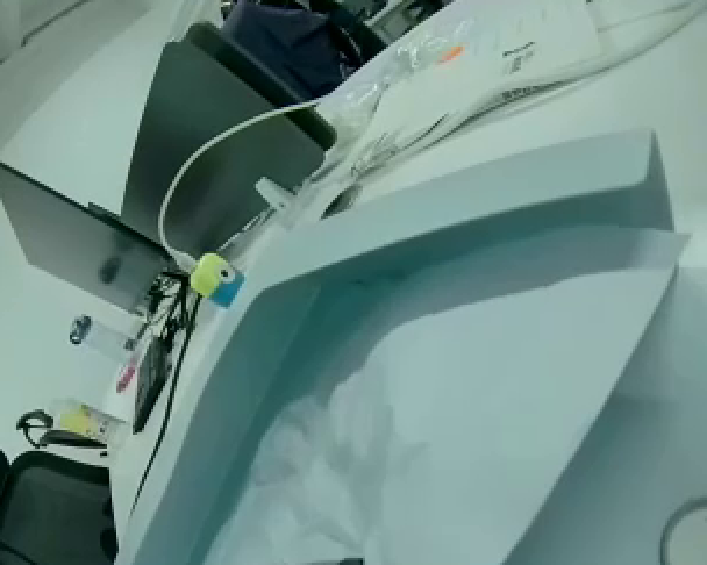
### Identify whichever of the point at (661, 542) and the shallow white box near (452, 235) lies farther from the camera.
the shallow white box near (452, 235)

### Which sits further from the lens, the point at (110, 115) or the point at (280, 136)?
the point at (110, 115)

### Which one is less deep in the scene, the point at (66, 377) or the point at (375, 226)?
the point at (375, 226)

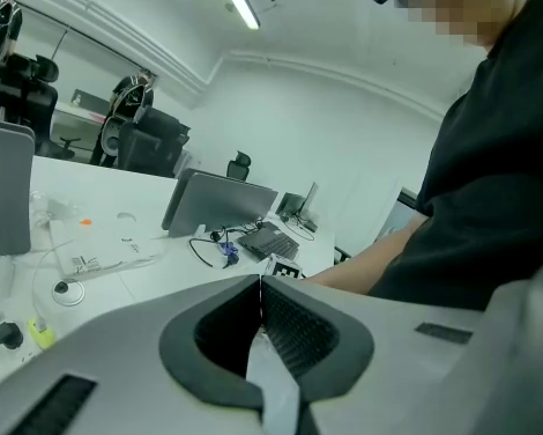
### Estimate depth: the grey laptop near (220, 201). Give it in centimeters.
67.7 centimetres

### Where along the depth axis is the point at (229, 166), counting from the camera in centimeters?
207.1 centimetres

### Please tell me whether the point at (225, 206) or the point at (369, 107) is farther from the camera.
the point at (369, 107)

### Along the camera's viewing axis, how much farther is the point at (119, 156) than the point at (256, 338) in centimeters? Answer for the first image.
259.5 centimetres

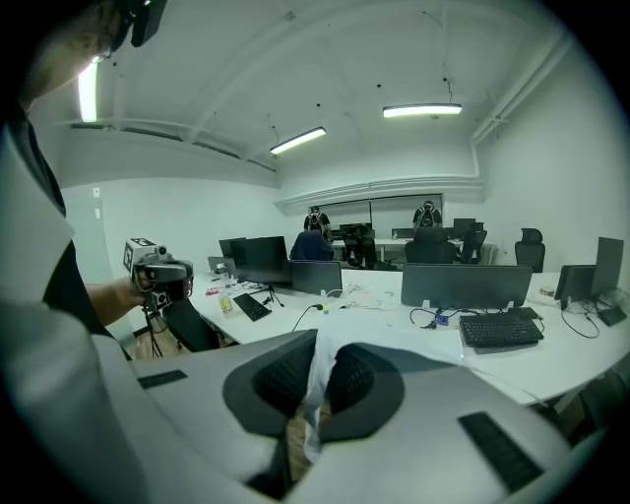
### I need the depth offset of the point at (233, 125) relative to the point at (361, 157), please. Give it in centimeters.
-93.5 centimetres

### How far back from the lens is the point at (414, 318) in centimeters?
66.7 centimetres

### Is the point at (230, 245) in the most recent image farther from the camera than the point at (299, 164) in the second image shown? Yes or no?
no

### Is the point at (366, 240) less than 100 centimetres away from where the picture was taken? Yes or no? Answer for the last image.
no

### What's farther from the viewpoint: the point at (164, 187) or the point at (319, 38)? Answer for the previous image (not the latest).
the point at (319, 38)

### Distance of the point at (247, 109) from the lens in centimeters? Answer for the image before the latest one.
273.8 centimetres

